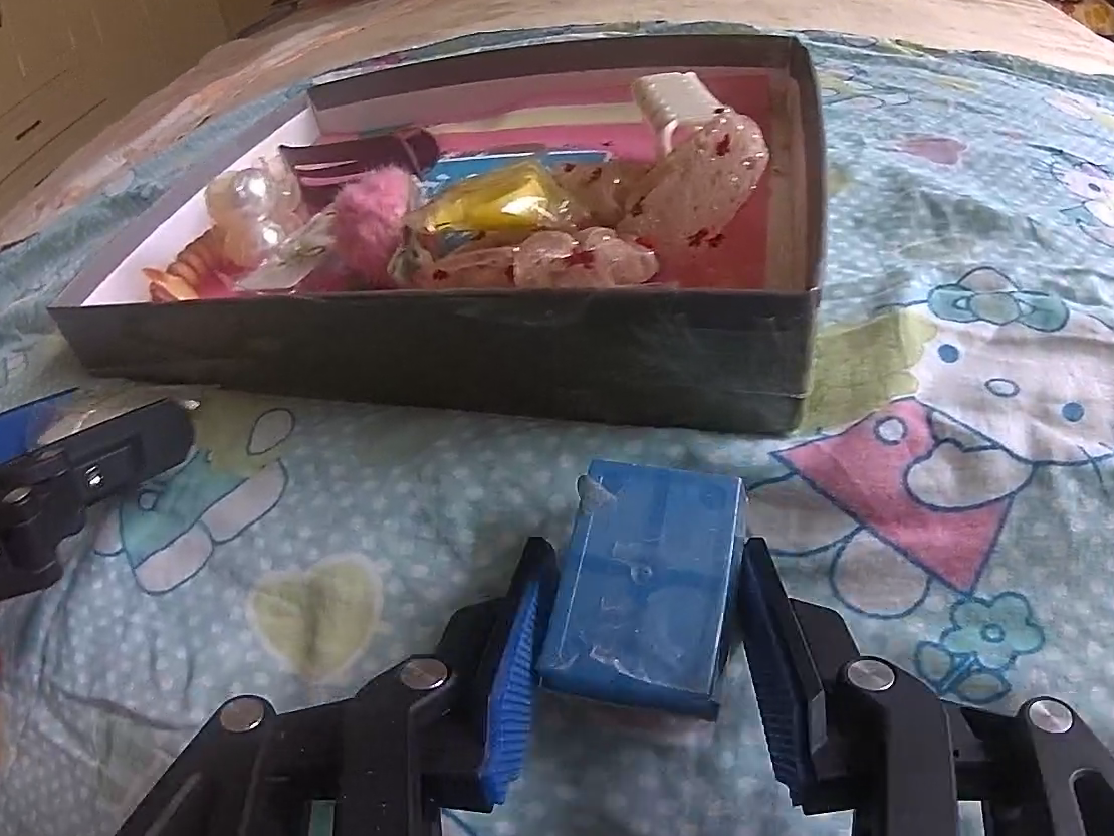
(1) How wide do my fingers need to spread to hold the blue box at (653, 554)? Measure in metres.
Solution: about 0.029 metres
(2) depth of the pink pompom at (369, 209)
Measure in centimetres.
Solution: about 17.6 centimetres
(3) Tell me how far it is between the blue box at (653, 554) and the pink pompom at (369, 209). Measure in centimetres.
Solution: about 14.3 centimetres
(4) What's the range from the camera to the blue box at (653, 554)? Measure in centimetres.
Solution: about 10.6 centimetres
